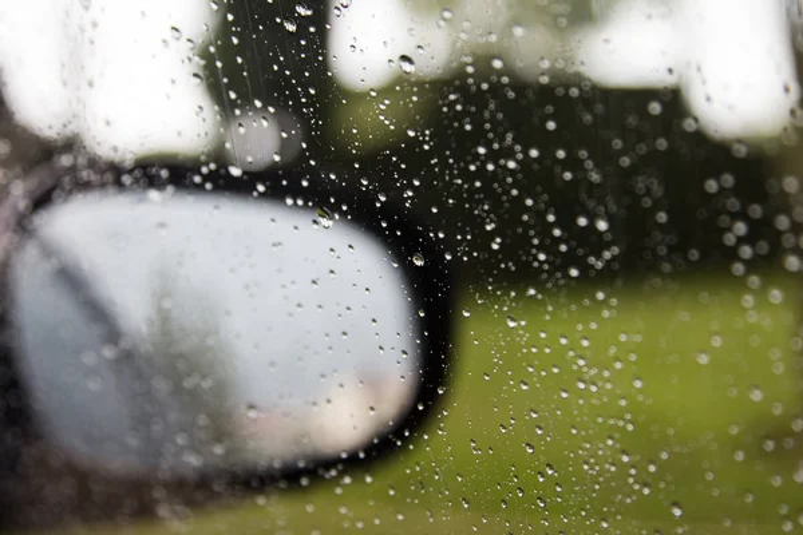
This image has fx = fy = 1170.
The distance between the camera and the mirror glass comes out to 47 cm.
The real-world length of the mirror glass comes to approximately 16 cm.
